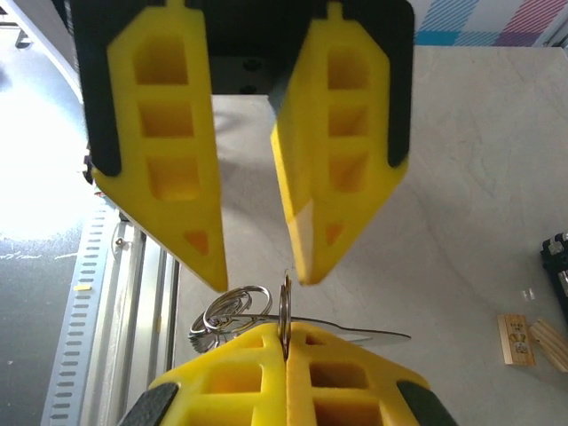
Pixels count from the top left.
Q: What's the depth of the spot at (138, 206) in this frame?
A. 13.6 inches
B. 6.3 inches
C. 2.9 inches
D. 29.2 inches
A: C
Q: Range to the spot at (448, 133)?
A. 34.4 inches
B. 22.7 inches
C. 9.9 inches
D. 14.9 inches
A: B
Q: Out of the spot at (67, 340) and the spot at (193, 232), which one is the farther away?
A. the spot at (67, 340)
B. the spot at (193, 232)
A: A
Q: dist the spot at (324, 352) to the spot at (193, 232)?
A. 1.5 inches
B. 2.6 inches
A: A
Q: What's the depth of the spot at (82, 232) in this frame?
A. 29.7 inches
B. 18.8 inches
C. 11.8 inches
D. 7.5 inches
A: B
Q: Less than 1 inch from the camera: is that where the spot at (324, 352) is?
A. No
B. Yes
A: A
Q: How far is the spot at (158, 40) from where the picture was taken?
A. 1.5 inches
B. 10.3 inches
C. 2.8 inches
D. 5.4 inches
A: C
